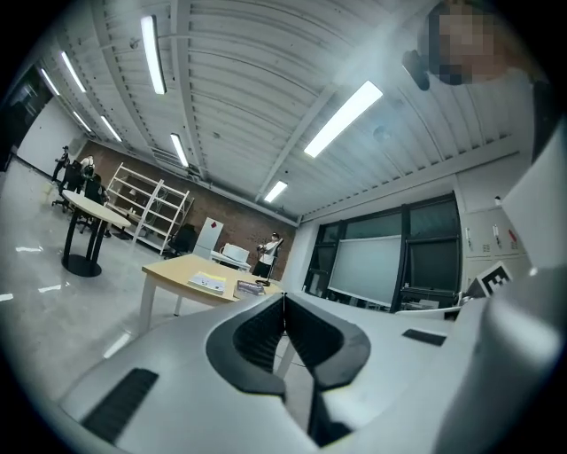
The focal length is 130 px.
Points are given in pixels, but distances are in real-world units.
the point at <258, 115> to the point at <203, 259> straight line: 2.14 m
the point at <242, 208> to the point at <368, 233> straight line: 3.92 m
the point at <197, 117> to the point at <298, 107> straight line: 1.95 m
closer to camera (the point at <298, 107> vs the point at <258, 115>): The point at <298, 107>
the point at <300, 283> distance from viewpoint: 3.81 m
